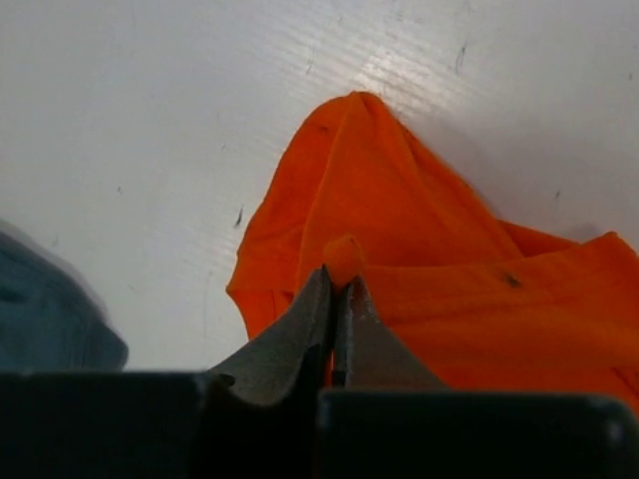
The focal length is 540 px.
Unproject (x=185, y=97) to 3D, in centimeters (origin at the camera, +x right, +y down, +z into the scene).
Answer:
(-7.1, -7.6, 28.9)

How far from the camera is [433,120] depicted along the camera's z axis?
0.868ft

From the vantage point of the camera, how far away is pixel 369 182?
0.254 m

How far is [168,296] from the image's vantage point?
0.314 m

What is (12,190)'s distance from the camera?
32.1 cm

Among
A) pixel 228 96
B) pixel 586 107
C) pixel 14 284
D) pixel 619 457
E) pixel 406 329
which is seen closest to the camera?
pixel 619 457

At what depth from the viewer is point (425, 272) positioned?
232mm

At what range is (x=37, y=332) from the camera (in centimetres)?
30.0

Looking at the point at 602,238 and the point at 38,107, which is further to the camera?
the point at 38,107

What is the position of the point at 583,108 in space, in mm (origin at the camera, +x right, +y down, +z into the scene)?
(129, -64, 249)

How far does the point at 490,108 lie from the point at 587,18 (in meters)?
0.061

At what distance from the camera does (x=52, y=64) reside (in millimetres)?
300

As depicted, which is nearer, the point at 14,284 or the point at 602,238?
the point at 602,238

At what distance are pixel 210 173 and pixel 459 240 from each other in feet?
0.451

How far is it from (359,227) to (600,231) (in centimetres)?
12.2

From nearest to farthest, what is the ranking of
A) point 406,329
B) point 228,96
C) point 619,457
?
point 619,457
point 406,329
point 228,96

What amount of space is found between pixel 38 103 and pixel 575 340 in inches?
12.21

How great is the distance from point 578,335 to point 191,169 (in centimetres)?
21.5

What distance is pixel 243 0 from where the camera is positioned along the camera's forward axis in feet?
0.893

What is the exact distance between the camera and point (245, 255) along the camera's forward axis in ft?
0.940

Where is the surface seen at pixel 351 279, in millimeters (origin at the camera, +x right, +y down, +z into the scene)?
(8, 10, 138)

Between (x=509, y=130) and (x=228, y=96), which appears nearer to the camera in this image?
(x=509, y=130)

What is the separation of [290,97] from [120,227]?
123mm
